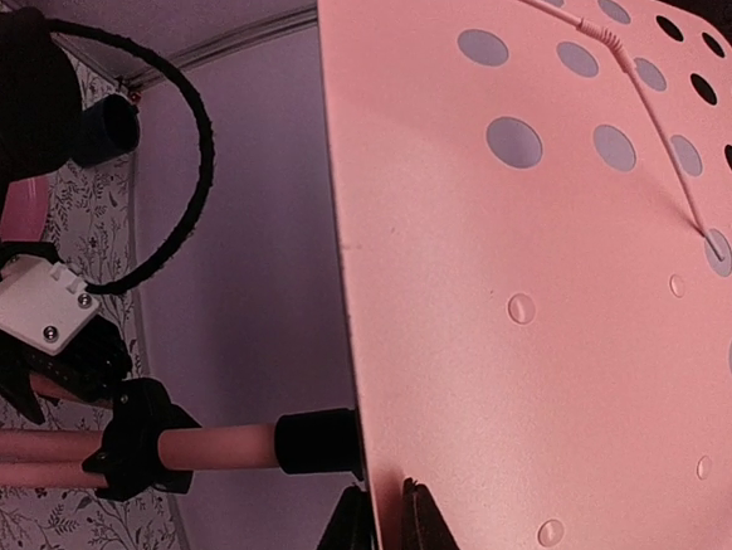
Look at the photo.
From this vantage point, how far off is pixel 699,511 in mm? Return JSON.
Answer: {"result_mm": 100}
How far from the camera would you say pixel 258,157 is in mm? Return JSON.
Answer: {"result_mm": 644}
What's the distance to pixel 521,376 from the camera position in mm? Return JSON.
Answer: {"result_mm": 105}
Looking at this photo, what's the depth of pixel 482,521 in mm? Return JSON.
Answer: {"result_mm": 93}
